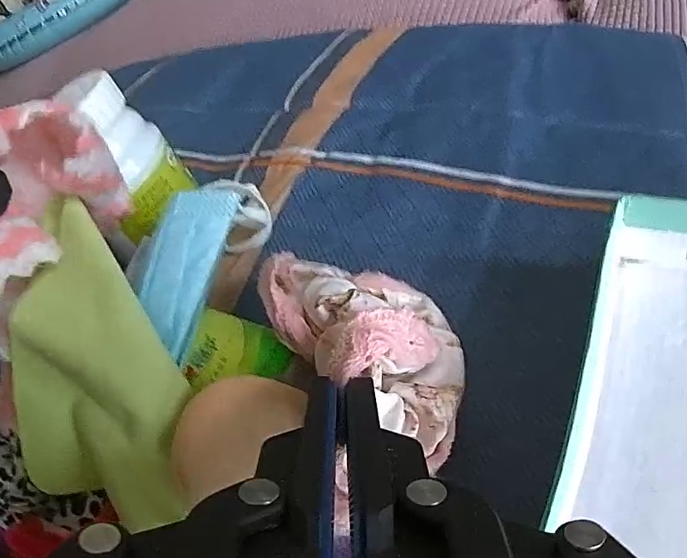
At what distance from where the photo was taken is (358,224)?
21.5cm

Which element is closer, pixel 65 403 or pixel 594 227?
pixel 65 403

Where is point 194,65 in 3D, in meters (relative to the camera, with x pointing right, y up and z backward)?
(-0.125, 0.178, -0.390)

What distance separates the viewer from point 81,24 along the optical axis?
2.458 feet

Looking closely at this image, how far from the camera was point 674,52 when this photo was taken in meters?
0.218

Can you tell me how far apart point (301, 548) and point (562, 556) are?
1.58 inches

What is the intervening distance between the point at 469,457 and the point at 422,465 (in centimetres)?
6.1

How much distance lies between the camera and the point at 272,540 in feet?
0.240

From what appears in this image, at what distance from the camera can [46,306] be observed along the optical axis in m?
0.129

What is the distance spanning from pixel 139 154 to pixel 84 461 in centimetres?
13.3

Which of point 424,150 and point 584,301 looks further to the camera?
point 424,150

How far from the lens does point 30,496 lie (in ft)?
0.455

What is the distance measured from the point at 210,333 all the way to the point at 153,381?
0.133 ft

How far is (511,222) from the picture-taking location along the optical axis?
19.1 centimetres

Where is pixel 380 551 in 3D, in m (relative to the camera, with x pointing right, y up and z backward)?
(0.006, -0.042, -0.070)

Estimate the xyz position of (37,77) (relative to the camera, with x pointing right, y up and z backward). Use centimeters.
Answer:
(-52.6, 34.2, -71.8)

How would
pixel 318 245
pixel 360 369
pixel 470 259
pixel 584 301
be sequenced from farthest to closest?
pixel 318 245, pixel 470 259, pixel 584 301, pixel 360 369

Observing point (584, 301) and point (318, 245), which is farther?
point (318, 245)

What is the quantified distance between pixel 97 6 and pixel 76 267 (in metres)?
0.863

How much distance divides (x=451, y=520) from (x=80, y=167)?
0.138m

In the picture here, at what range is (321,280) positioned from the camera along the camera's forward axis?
0.152 metres

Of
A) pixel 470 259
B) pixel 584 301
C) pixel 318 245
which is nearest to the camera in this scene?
pixel 584 301

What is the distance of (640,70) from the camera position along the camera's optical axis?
218 millimetres
